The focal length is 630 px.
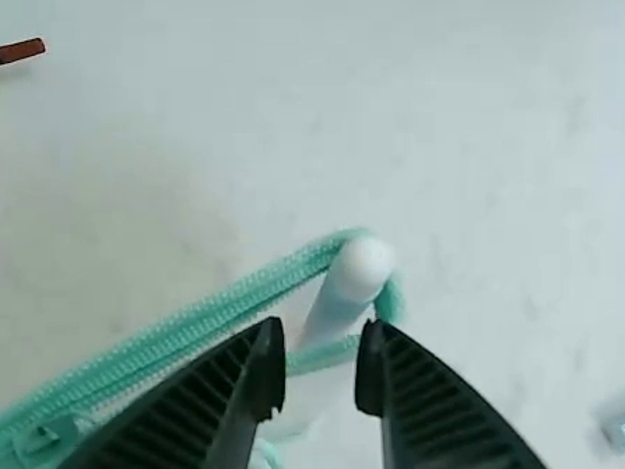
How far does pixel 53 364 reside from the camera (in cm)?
33.5

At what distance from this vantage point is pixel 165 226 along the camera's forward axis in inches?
14.22

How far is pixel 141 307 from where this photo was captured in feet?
1.14

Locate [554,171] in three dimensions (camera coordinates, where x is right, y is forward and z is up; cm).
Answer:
(14.5, 38.0, 3.8)

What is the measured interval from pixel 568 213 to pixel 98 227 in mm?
273

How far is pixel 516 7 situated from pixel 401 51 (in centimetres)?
8.3

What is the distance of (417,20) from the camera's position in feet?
1.34

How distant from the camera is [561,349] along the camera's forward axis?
0.35 meters

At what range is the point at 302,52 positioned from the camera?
39.9 centimetres

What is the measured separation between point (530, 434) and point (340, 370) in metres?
0.11

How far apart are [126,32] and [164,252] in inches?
5.75

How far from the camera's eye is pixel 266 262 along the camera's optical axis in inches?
14.05

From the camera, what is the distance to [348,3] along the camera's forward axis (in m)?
0.41

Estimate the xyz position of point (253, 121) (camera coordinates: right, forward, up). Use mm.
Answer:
(-36, 384, 69)

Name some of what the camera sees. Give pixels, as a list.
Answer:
- white pen-like stick [347, 284]
